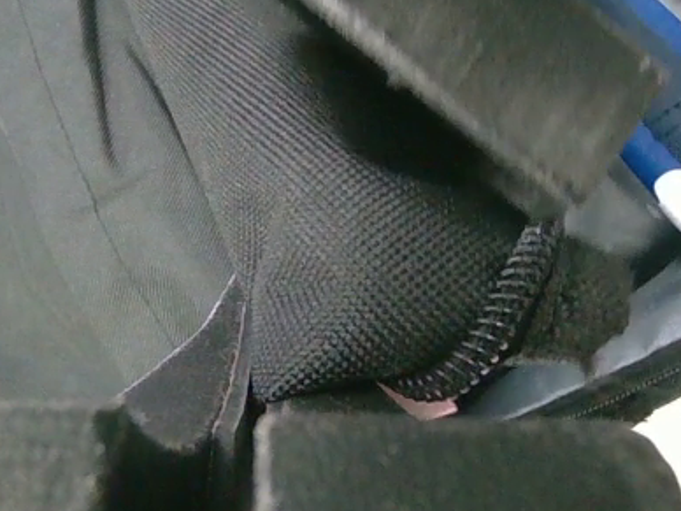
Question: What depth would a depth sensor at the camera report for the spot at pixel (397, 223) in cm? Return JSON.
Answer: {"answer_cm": 9.5}

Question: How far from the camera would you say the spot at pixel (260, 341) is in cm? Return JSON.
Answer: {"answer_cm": 9.7}

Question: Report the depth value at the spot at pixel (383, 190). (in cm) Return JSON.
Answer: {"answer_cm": 9.6}

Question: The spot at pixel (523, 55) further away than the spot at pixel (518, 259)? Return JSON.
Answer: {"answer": false}

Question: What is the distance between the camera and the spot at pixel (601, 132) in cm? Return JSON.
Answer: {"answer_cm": 7.7}

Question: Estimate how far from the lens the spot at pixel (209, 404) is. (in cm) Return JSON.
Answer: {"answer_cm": 8.1}

